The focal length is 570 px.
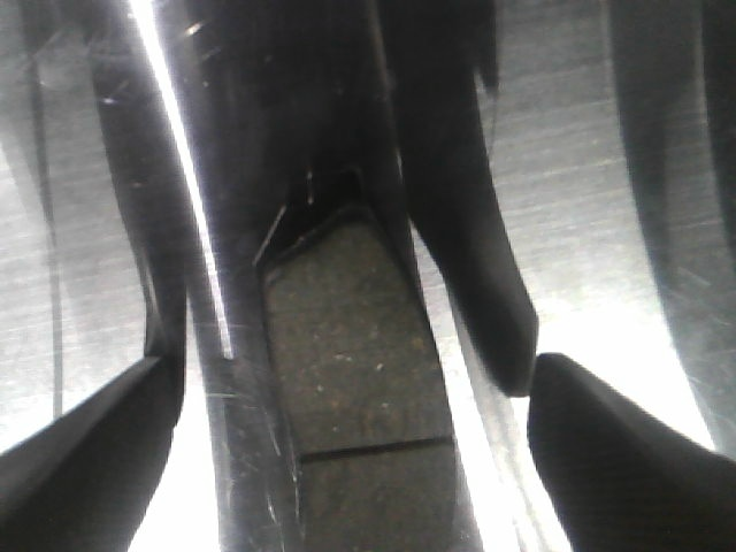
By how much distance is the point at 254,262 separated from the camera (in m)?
0.124

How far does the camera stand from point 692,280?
13.9cm

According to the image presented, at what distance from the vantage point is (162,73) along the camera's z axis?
0.113 metres

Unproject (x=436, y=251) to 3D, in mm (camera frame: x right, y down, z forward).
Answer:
(18, 0, 127)

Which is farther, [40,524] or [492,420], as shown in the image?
[492,420]

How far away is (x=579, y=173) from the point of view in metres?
0.128

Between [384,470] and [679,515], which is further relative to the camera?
[384,470]

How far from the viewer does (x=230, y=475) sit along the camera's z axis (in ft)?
0.470

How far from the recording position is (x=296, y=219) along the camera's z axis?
12.0cm

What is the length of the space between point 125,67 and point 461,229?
0.077m

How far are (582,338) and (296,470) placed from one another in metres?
0.075

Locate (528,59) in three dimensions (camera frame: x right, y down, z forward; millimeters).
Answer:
(36, -40, 119)

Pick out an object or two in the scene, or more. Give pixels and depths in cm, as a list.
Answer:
- cross groove (375, 449): 12.4 cm

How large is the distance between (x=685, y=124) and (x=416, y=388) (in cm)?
8.3

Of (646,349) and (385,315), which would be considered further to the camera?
(646,349)

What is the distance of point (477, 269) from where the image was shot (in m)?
0.130

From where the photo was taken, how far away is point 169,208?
122 mm

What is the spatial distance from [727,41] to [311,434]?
4.79 inches
